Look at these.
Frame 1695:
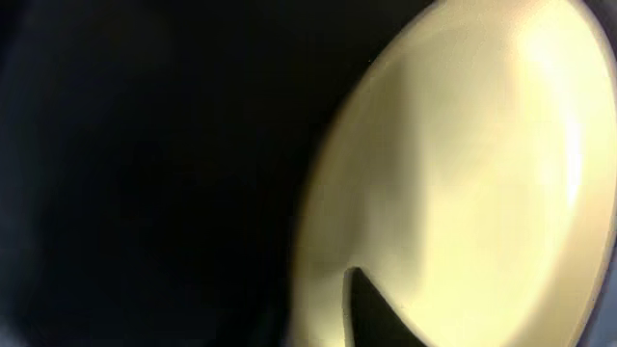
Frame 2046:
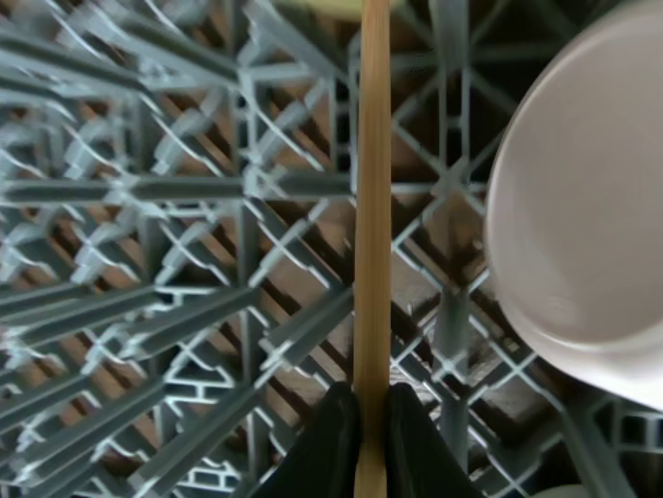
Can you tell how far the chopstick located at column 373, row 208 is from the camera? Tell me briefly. 4in from the camera.
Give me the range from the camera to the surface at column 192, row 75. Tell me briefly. 8in.
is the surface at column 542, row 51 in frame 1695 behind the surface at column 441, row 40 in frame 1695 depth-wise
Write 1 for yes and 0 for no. 1
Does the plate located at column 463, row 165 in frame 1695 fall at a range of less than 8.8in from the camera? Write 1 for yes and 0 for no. 1
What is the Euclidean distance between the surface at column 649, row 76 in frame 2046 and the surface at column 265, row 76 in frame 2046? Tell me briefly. Best guess: 6in.
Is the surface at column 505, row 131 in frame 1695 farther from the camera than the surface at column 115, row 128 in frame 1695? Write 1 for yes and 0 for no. 1
